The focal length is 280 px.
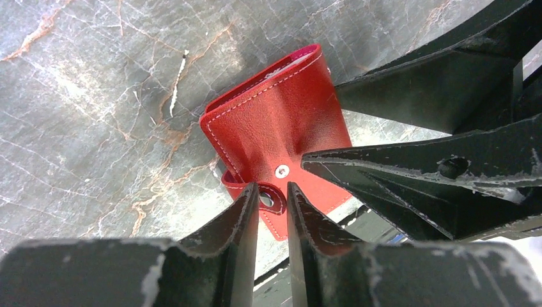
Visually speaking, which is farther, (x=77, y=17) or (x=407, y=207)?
(x=407, y=207)

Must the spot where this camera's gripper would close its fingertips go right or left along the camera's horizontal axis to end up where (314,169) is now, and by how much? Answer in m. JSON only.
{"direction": "right", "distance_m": 0.023}

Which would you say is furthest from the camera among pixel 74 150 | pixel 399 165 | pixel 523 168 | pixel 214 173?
pixel 214 173

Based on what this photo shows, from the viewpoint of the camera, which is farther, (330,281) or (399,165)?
(399,165)

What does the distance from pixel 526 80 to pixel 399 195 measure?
75mm

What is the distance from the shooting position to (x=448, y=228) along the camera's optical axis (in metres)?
0.12

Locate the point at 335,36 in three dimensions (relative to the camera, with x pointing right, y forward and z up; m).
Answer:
(0.037, 0.166, 0.071)

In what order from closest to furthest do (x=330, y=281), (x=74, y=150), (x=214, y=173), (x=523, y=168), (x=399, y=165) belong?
(x=330, y=281), (x=523, y=168), (x=399, y=165), (x=74, y=150), (x=214, y=173)

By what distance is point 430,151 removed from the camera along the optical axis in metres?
0.10

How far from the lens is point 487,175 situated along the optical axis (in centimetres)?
8.1

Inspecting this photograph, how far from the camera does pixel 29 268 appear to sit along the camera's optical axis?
3.2cm

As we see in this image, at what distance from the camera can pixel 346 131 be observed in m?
0.17

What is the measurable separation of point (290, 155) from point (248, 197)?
0.05m

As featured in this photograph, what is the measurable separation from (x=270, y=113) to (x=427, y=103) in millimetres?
86

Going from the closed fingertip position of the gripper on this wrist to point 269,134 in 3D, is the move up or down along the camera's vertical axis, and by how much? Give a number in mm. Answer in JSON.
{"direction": "up", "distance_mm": 29}

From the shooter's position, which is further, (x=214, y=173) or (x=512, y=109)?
(x=214, y=173)

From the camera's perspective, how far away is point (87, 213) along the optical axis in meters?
0.15

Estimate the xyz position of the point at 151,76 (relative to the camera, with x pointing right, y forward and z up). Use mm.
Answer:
(-61, 135, 38)

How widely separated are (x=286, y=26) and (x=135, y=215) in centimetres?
13.7

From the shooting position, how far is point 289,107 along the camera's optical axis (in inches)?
5.83

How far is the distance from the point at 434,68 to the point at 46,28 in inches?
6.75

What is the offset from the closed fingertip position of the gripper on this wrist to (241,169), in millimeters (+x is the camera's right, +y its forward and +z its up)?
(-17, 2, 11)

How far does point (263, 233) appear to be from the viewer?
20.5 centimetres

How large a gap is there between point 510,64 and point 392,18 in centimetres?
8.1

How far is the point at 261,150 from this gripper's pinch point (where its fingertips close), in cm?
2.2

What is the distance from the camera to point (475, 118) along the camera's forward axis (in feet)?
0.47

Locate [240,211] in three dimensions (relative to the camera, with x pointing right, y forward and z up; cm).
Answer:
(-1.3, 10.3, -2.1)
